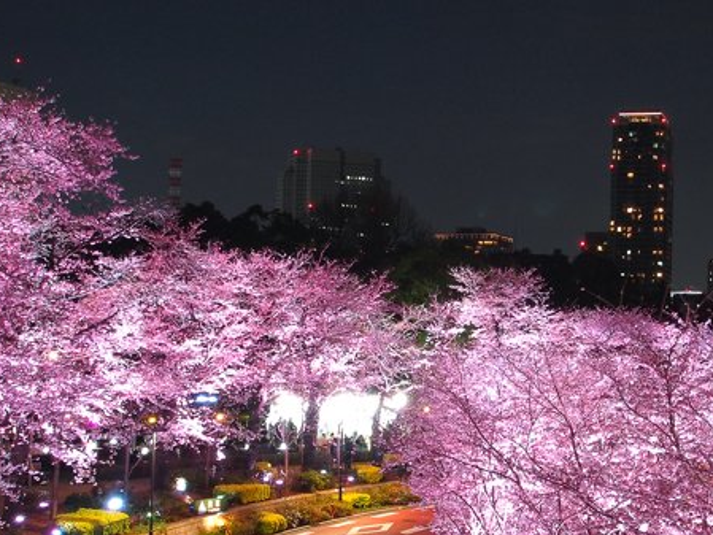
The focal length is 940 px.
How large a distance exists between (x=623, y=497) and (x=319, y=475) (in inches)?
1066

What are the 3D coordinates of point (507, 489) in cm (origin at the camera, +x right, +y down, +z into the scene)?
(269, 395, 1630)

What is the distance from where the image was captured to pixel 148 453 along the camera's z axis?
1417 inches

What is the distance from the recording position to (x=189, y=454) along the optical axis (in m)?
40.3

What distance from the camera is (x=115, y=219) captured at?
2619cm

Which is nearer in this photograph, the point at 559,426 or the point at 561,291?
the point at 559,426

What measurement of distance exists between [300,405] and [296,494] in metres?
3.44

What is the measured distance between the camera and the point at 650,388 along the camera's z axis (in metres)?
11.4

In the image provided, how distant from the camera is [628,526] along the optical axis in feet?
38.9

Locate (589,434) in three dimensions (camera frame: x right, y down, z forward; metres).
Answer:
(3.81, 2.72, 14.86)

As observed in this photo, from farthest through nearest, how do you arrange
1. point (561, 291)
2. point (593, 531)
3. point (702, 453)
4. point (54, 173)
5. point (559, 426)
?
1. point (561, 291)
2. point (54, 173)
3. point (559, 426)
4. point (593, 531)
5. point (702, 453)

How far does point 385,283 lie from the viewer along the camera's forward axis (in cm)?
4170

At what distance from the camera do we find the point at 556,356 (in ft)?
61.2

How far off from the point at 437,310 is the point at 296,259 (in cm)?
713

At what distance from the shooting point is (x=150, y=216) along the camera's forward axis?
97.0 ft

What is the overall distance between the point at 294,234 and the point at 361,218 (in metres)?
16.6

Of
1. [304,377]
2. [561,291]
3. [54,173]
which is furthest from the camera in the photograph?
[561,291]

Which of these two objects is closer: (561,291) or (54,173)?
(54,173)

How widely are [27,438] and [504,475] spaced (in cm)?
1276

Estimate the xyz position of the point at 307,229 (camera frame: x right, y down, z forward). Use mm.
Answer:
(-2691, -2129, 53722)

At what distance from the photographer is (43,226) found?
74.9 ft

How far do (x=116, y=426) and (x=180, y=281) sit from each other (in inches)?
282

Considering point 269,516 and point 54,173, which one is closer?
point 54,173
